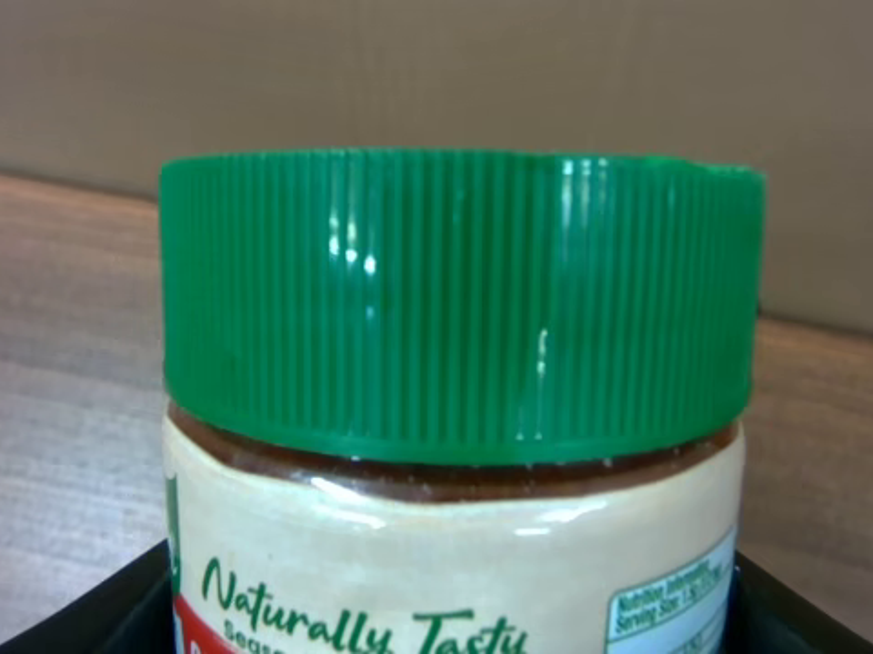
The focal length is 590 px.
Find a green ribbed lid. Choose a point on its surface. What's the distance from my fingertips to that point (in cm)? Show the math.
Where the fingertips would meet: pixel (446, 541), depth ≈ 9.5 cm
Green ribbed lid: pixel (446, 307), depth ≈ 5.4 cm
Forward = object depth − fingertip depth = 5.4 − 9.5 = -4.1 cm
Right of the fingertips ≈ 0.0 cm
Down from the fingertips ≈ -3.6 cm
Total distance = √(forward² + right² + down²) = √((-4.1)² + 0.0² + (-3.6)²) = 5.5 cm
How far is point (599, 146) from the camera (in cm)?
20.9
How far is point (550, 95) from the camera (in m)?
0.195
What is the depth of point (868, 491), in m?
0.238
